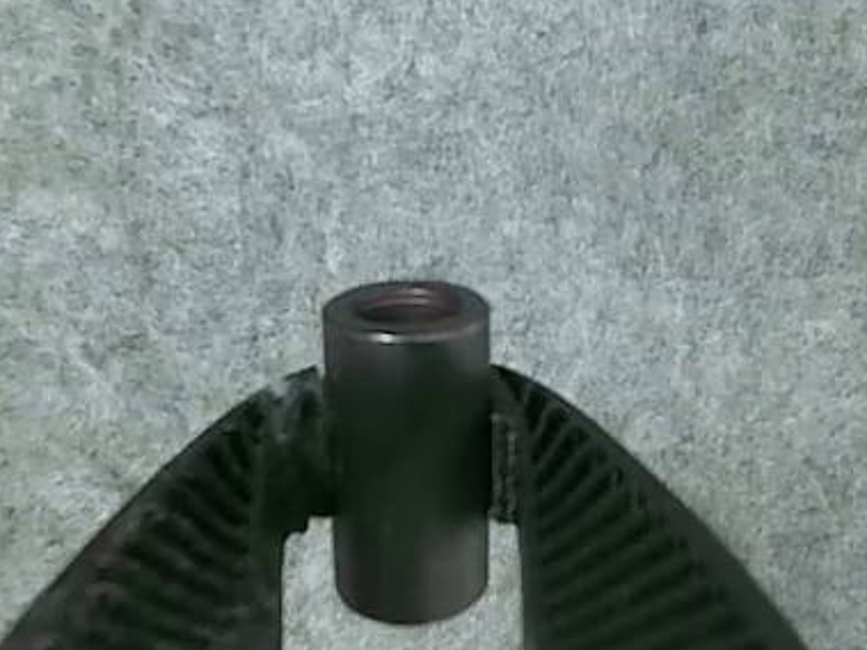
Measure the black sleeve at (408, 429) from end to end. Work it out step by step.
Actual span ≈ 4.4 cm
Endpoints: (408, 280), (408, 623)
Span in the image = 623 - 280 = 343 px
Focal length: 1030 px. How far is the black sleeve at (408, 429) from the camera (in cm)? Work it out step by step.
Distance = focal length * actual span / span in the image = 1030 * 4.4 / 343 = 13.2 cm
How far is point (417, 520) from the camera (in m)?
0.127
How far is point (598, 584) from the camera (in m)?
0.097
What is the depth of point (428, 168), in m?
0.208
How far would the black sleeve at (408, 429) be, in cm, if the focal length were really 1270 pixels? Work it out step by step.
Distance = focal length * actual span / span in the image = 1270 * 4.4 / 343 = 16.3 cm
